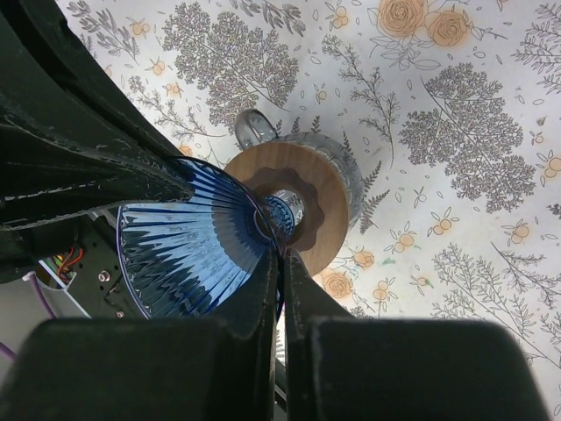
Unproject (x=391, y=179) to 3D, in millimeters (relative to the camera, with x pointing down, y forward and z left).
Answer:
(-32, 316, -99)

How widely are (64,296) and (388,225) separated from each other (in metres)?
0.439

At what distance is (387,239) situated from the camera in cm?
32.7

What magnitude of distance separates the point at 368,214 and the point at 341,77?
129 millimetres

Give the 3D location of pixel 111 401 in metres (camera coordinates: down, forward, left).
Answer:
(0.016, 0.029, 0.015)

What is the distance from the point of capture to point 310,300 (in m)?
0.089

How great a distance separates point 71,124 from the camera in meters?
0.097

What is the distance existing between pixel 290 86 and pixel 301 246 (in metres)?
0.170

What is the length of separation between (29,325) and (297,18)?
1.818 ft

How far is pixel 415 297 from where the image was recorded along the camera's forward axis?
1.081 feet

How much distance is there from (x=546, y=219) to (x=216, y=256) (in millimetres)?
274

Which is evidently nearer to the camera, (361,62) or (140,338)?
(140,338)

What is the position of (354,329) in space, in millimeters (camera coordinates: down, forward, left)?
(11, 32, -7)

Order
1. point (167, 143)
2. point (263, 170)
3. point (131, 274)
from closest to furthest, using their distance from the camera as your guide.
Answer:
1. point (167, 143)
2. point (131, 274)
3. point (263, 170)

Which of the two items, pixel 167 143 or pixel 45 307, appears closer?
pixel 167 143

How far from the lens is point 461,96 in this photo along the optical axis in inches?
11.30

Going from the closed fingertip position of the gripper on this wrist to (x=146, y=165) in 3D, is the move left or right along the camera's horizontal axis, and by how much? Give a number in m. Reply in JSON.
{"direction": "left", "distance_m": 0.050}

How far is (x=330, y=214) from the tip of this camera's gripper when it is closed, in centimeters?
8.7

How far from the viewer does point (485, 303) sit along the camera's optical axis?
312 millimetres

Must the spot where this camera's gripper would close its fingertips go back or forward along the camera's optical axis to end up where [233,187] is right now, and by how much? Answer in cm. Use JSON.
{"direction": "forward", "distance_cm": 2.9}

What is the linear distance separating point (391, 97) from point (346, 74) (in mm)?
45

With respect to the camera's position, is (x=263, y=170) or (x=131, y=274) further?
(x=263, y=170)

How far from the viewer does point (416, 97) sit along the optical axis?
0.297m

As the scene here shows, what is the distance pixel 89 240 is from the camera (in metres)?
0.427

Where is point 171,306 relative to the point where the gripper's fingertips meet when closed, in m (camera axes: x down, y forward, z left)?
(0.028, 0.026, 0.056)

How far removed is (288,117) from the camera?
33.3 cm

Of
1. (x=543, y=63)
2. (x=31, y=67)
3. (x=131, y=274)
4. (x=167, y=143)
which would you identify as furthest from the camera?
(x=543, y=63)
